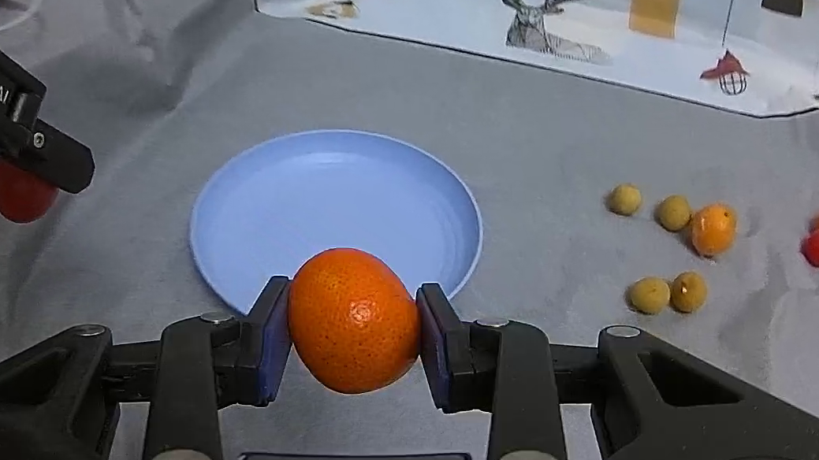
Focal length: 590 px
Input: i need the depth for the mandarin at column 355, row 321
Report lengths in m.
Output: 0.115 metres.
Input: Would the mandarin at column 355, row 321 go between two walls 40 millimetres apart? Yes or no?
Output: Yes.
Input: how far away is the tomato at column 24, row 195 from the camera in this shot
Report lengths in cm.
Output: 19.1 centimetres.
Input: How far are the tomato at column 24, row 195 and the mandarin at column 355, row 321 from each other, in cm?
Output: 14.5 centimetres.
